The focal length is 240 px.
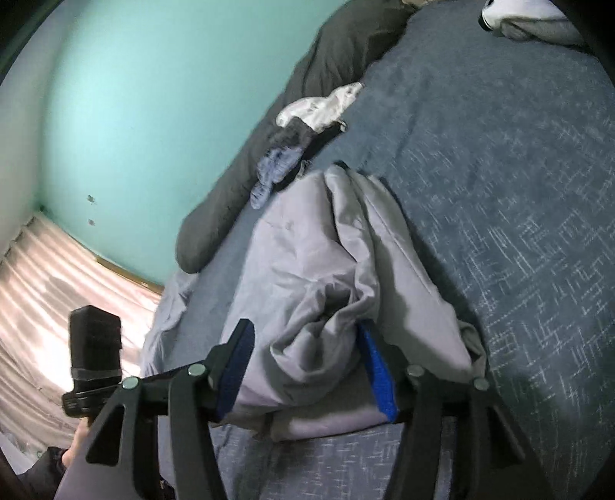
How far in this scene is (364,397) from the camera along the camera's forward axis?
13.4 centimetres

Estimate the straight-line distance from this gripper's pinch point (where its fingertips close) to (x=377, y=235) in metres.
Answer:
0.10

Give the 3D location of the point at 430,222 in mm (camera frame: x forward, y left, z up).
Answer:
(190, -113, 38)

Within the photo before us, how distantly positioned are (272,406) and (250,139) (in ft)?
3.56

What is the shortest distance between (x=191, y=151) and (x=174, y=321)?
38.83 inches

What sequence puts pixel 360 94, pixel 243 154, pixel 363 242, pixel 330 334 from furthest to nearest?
pixel 243 154 > pixel 360 94 > pixel 363 242 > pixel 330 334

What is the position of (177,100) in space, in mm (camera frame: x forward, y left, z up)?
(912, 693, 883)

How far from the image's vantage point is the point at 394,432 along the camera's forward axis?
12.0 centimetres

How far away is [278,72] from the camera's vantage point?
2.793ft

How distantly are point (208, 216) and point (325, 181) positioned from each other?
102.7 centimetres

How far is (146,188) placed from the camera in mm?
1273

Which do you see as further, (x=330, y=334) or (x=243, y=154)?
(x=243, y=154)

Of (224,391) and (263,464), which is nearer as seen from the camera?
(224,391)

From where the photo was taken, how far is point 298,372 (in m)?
0.12

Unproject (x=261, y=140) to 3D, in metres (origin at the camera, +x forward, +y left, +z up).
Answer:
(0.877, 0.185, 0.514)

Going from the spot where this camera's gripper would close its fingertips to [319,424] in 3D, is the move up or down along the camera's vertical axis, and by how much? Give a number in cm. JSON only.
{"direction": "down", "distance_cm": 8.4}

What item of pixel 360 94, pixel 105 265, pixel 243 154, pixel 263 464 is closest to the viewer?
pixel 263 464

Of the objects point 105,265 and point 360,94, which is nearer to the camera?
point 360,94

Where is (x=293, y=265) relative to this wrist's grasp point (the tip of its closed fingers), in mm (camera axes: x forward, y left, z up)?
(77, 12, 35)

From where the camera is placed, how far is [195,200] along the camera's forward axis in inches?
53.30

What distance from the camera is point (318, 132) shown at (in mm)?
690

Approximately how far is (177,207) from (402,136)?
1.50 m

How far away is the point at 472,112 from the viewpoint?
17.6 centimetres

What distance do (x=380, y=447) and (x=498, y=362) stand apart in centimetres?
9.3

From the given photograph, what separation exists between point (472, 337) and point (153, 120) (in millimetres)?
1569

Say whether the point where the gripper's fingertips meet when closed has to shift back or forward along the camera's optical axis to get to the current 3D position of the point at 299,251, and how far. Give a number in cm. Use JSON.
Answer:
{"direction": "forward", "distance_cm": 7.1}

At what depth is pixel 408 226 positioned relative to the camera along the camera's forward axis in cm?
21.2
